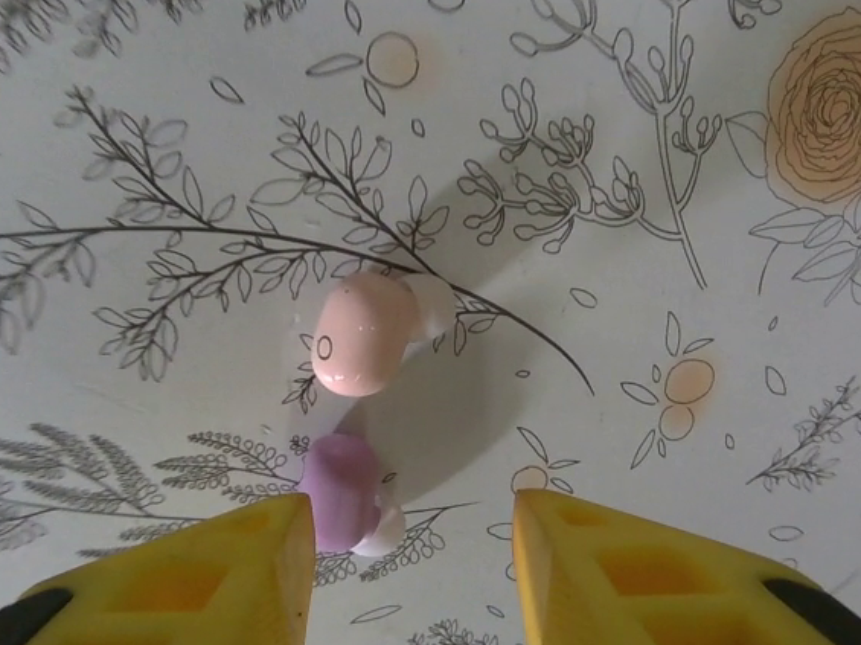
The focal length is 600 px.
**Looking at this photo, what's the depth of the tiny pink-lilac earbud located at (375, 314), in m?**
0.097 m, roughly.

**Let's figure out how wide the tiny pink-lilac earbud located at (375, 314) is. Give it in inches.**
About 0.6 in across.

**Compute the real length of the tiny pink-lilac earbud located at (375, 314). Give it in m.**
It measures roughly 0.025 m.

